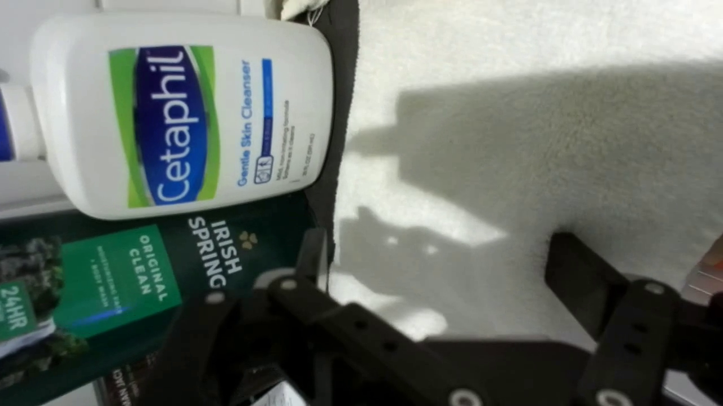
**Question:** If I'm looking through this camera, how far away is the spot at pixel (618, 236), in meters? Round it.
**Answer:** 0.15 m

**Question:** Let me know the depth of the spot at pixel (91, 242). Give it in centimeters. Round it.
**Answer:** 20 cm

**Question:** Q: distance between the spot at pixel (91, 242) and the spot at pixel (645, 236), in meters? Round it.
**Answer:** 0.24 m

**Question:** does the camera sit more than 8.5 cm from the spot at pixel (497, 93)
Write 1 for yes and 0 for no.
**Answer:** 1

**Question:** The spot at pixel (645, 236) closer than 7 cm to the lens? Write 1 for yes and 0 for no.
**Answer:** 0

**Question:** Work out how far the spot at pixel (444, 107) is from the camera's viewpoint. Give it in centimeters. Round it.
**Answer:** 18 cm

